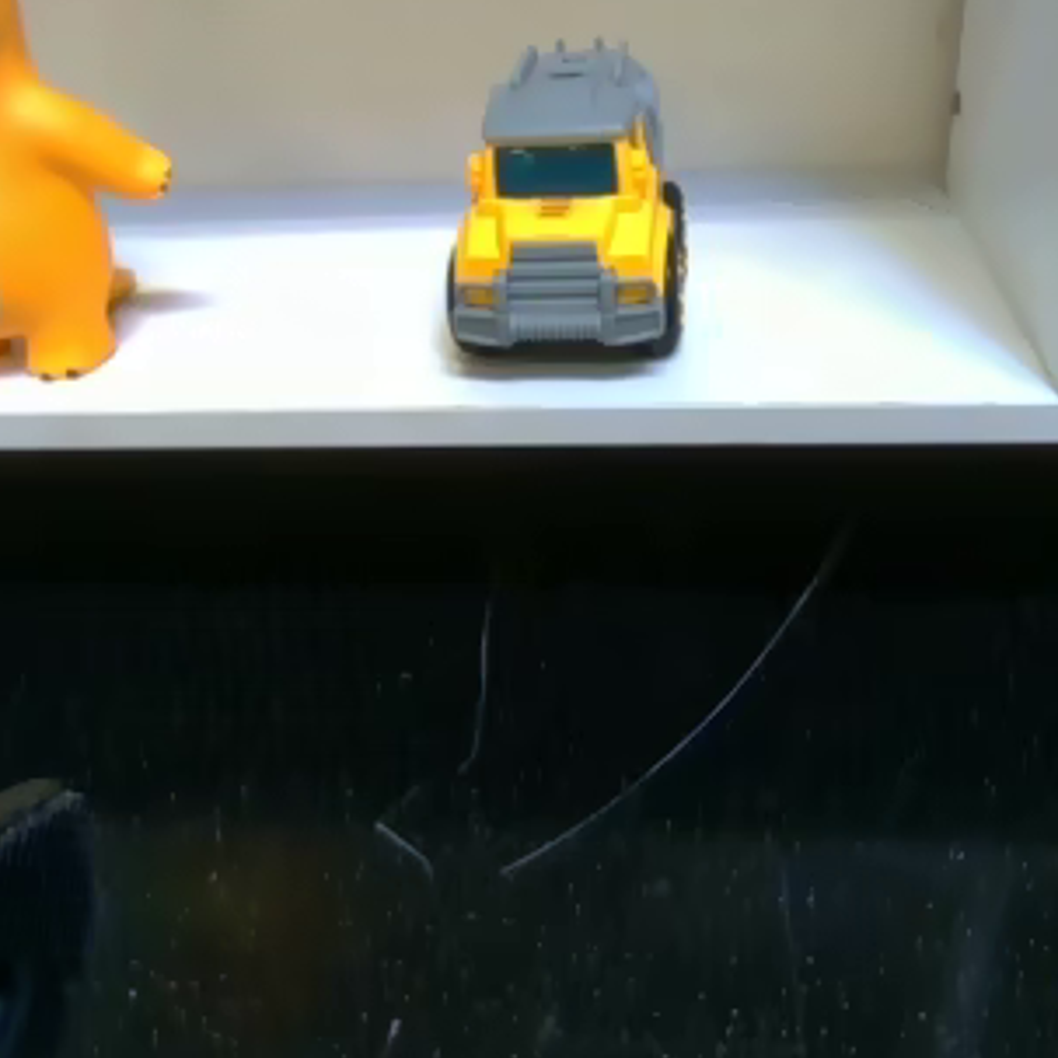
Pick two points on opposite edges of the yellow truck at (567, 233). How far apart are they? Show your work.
Physical size ≈ 7.9 cm
Edges: (567, 50), (567, 343)
Apparent size = 343 − 50 = 293 px
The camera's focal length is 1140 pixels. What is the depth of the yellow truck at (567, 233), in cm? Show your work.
Distance from the camera = focal length × physical size / apparent size = 1140 × 7.9 / 293 = 30.7 cm
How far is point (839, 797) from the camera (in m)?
0.30
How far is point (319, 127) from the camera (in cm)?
46.5
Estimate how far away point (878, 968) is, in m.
0.26
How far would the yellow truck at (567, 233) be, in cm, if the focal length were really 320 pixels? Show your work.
Distance from the camera = focal length × physical size / apparent size = 320 × 7.9 / 293 = 8.6 cm
